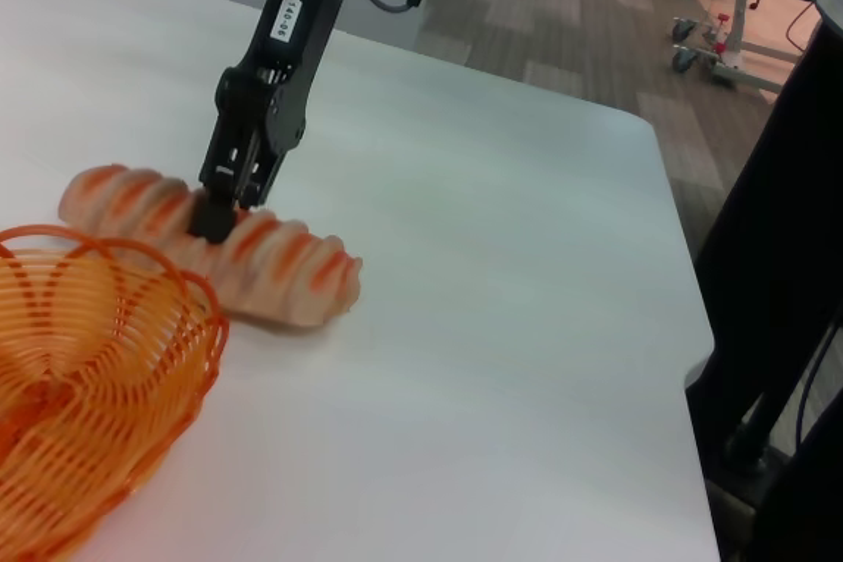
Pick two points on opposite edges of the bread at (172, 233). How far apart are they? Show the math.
Real size: about 14.4 cm
Opposite edges: (63, 193), (355, 300)
Size in the image = sqrt((355 - 63)^2 + (300 - 193)^2) = 311 px
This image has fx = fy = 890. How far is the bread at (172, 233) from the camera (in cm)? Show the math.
Distance from the camera = focal length * real size / size in the image = 890 * 14.4 / 311 = 41.2 cm
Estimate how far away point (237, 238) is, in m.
0.39
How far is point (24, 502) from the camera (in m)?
0.28
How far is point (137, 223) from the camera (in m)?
0.40
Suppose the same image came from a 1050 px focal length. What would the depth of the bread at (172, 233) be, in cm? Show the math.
Distance from the camera = focal length * real size / size in the image = 1050 * 14.4 / 311 = 48.6 cm
